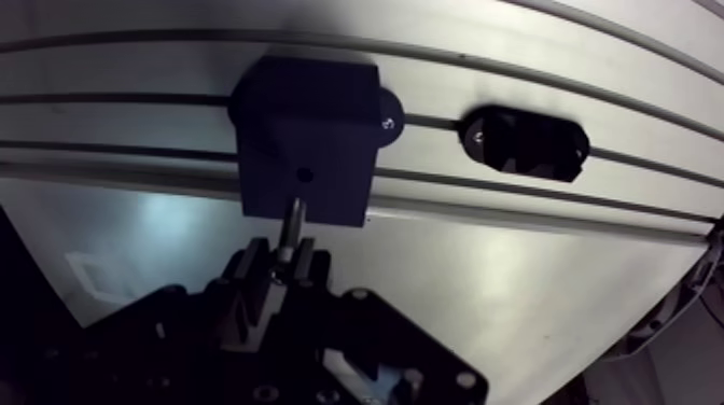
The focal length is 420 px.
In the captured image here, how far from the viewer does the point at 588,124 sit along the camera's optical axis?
0.27 metres

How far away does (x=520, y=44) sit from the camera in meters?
0.23

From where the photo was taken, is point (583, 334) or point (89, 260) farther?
point (583, 334)

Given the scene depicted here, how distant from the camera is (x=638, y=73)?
234 millimetres

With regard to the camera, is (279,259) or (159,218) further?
(159,218)

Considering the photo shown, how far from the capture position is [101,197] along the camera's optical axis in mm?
318

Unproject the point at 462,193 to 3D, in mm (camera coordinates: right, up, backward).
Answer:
(84, 16, -324)

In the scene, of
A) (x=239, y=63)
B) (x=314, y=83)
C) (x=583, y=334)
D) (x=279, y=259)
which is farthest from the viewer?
(x=583, y=334)

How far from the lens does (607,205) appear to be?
0.33 m

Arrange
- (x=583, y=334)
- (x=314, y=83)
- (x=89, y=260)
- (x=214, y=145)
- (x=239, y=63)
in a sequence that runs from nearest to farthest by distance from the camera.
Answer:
(x=314, y=83), (x=239, y=63), (x=214, y=145), (x=89, y=260), (x=583, y=334)

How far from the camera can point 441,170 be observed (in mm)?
307

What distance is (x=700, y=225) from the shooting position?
0.34 m

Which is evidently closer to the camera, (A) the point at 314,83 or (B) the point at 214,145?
(A) the point at 314,83

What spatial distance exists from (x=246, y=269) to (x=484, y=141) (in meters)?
0.19

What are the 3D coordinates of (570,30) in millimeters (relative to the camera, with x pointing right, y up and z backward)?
(136, 117, -219)

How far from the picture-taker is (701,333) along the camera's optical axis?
5.400ft

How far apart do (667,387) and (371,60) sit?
2782 millimetres

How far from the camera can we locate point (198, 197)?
31.7cm

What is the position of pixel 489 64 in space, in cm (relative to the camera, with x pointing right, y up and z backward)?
(8.7, 9.9, -25.0)

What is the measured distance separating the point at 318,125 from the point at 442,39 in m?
0.10

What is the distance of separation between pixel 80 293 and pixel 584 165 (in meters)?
0.58

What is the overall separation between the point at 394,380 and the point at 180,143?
25.6 centimetres

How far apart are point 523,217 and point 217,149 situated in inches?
10.10
